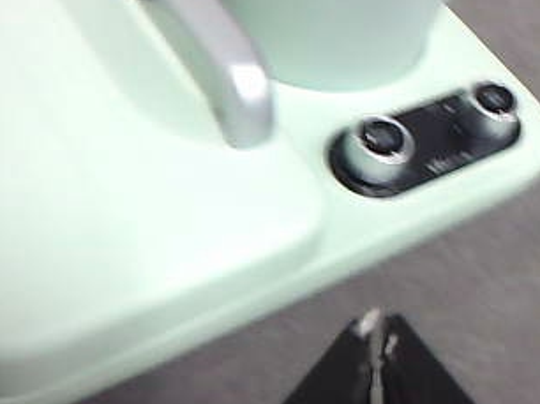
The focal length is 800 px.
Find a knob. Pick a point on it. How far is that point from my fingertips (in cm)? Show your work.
Where the fingertips would meet: pixel (383, 343), depth ≈ 12.3 cm
Knob: pixel (376, 145), depth ≈ 41.2 cm
Forward = object depth − fingertip depth = 41.2 − 12.3 = 28.9 cm
Right of the fingertips ≈ -0.1 cm
Down from the fingertips ≈ -3.2 cm
Distance = √(forward² + right² + down²) = √(28.9² + (-0.1)² + (-3.2)²) = 29.1 cm
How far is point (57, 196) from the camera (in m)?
0.326
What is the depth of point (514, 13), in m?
0.661
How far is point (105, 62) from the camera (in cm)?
37.9
